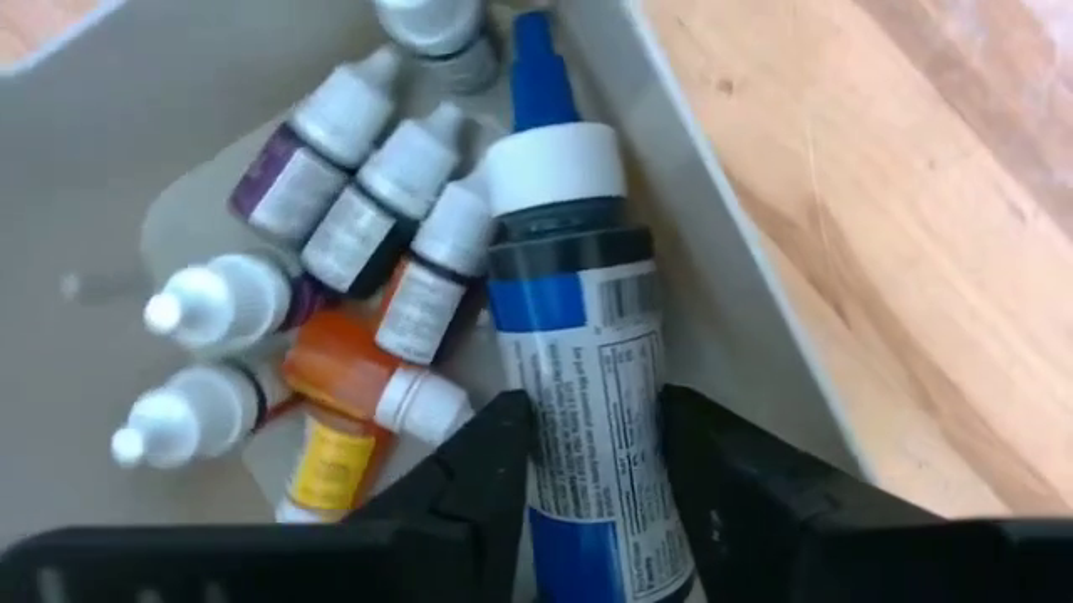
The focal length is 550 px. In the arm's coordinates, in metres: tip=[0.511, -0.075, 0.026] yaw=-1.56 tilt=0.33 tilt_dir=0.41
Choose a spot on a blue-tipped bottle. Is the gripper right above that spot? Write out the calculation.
Blue-tipped bottle: pixel (572, 260)
Spot straight below the gripper: (590, 402)
Error right in the image ≈ -0.003 m
Error up in the image ≈ 0.027 m
Image right, in the arm's axes = (cos(yaw), sin(yaw)) = (cos(-1.56), sin(-1.56)) = (0.011, -1.000)
Image up, in the arm's axes = (-sin(yaw), cos(yaw)) = (1.000, 0.011)
Move = error right * image right + error up * image up = -0.003 * (0.011, -1.000) + 0.027 * (1.000, 0.011) = (0.027, 0.003) m
Goal = tip + move = (0.511, -0.075) + (0.027, 0.003) = (0.538, -0.072) m
Distance to move = sqrt(0.027^2 + 0.003^2) = 0.027 m
Lined up (within 0.02 m)? 0.027 >= 0.02, so no
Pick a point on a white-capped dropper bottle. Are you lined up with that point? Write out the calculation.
White-capped dropper bottle: pixel (356, 248)
Spot straight below the gripper: (590, 402)
Error right in the image ≈ -0.049 m
Error up in the image ≈ 0.032 m
Image right, in the arm's axes = (cos(yaw), sin(yaw)) = (cos(-1.56), sin(-1.56)) = (0.011, -1.000)
Image up, in the arm's axes = (-sin(yaw), cos(yaw)) = (1.000, 0.011)
Move = error right * image right + error up * image up = -0.049 * (0.011, -1.000) + 0.032 * (1.000, 0.011) = (0.031, 0.049) m
Goal = tip + move = (0.511, -0.075) + (0.031, 0.049) = (0.542, -0.026) m
Distance to move = sqrt(0.031^2 + 0.049^2) = 0.058 m
Lined up (within 0.02 m)? 0.058 >= 0.02, so no
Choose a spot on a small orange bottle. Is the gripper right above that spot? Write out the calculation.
Small orange bottle: pixel (352, 377)
Spot straight below the gripper: (590, 402)
Error right in the image ≈ -0.050 m
Error up in the image ≈ 0.005 m
Image right, in the arm's axes = (cos(yaw), sin(yaw)) = (cos(-1.56), sin(-1.56)) = (0.011, -1.000)
Image up, in the arm's axes = (-sin(yaw), cos(yaw)) = (1.000, 0.011)
Move = error right * image right + error up * image up = -0.050 * (0.011, -1.000) + 0.005 * (1.000, 0.011) = (0.004, 0.050) m
Goal = tip + move = (0.511, -0.075) + (0.004, 0.050) = (0.515, -0.025) m
Distance to move = sqrt(0.004^2 + 0.050^2) = 0.050 m
Lined up (within 0.02 m)? 0.050 >= 0.02, so no
